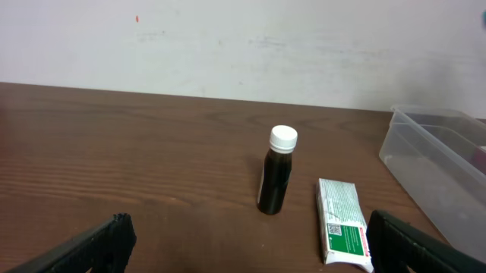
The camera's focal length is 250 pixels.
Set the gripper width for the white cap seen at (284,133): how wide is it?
1.1 in
